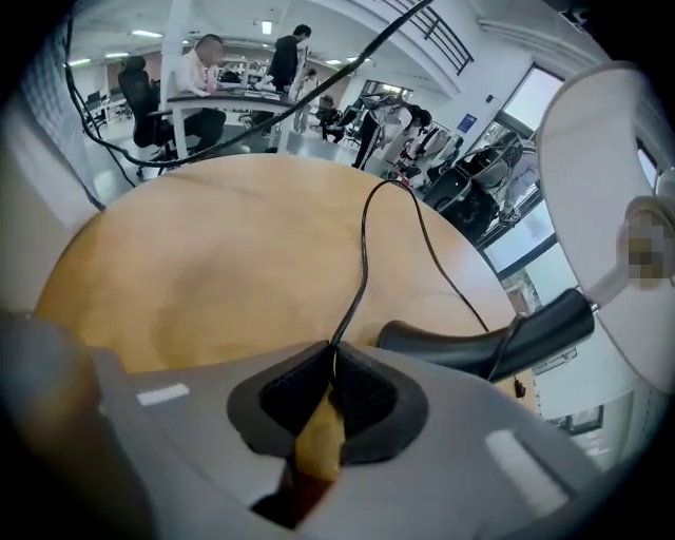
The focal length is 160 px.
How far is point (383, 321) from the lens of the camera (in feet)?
0.457

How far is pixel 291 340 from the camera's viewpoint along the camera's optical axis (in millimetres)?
103

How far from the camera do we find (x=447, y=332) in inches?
6.32

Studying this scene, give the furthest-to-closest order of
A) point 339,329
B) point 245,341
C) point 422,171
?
point 422,171, point 339,329, point 245,341

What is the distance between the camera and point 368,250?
186mm

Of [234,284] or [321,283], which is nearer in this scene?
[234,284]

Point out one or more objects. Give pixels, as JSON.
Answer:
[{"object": "black cord", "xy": [364, 243]}, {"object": "tan-brown cloth", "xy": [316, 448]}]

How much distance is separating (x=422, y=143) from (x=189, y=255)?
4.169 meters

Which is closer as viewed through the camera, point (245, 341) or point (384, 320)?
point (245, 341)

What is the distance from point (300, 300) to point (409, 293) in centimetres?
12.5

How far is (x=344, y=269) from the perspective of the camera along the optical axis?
0.156 m

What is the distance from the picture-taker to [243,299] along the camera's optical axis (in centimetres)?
10.5

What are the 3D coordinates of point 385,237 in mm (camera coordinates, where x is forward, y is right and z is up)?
(215, 71, 38)

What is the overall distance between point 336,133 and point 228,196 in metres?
4.079

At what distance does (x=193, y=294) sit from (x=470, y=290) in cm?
38.3

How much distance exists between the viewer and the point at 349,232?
0.191 m

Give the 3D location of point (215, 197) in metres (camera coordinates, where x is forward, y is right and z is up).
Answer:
(0.142, -0.130, 0.074)

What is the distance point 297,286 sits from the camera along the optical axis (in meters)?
0.127
